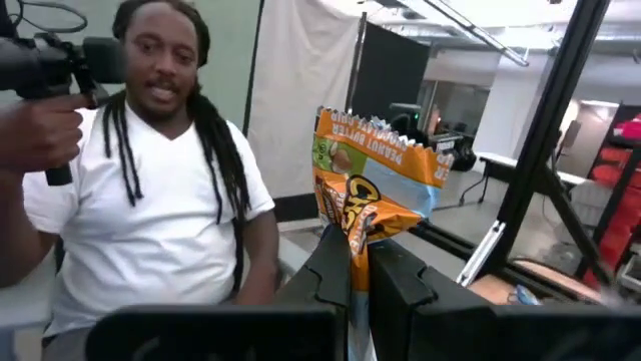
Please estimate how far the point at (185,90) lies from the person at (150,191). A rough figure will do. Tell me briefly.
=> Roughly 22 centimetres.
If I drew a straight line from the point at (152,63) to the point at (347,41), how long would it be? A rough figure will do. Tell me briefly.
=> Somewhere around 205 centimetres.
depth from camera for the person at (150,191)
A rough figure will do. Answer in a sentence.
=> I'd estimate 67 centimetres.
